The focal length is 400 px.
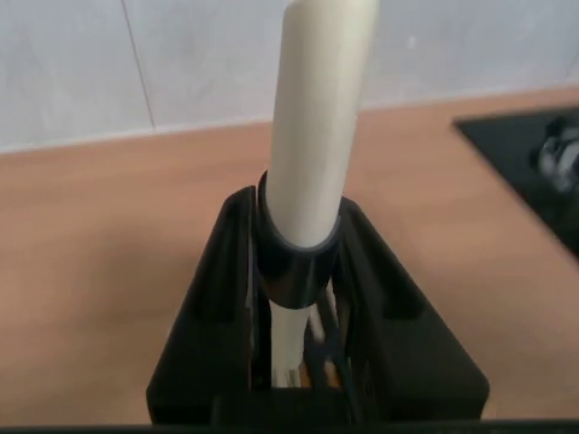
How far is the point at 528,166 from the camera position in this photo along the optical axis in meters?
0.64

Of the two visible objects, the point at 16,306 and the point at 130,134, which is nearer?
the point at 16,306

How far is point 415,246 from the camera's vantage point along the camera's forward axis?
0.52m

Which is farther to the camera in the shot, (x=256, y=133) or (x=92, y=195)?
(x=256, y=133)

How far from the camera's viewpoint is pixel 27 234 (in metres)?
0.47

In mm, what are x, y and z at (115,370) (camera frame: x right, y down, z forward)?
(-170, 150, 369)

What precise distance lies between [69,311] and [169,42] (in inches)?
15.71

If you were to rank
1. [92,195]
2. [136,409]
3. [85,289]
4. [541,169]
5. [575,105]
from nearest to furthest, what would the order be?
[136,409], [85,289], [92,195], [541,169], [575,105]

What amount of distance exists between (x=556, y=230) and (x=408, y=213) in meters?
0.20

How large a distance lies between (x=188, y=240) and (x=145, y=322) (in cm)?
11.7

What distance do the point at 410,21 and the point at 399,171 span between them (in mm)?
248

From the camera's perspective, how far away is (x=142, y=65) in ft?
1.92

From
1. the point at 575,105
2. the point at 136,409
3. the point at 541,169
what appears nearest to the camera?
the point at 136,409

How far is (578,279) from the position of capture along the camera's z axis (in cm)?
50.3

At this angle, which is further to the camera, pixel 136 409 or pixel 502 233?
pixel 502 233

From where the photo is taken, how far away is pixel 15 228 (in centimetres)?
47.2

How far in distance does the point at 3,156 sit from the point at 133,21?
0.921 feet

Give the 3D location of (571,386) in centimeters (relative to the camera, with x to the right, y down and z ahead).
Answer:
(28.1, 17.0, 41.0)

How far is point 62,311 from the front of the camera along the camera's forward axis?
404mm

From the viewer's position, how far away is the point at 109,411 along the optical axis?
1.128 feet

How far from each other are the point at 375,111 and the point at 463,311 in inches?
15.98

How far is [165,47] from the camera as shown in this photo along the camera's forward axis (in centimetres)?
57.5

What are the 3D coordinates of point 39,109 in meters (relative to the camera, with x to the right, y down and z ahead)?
(-0.394, -0.170, 0.592)
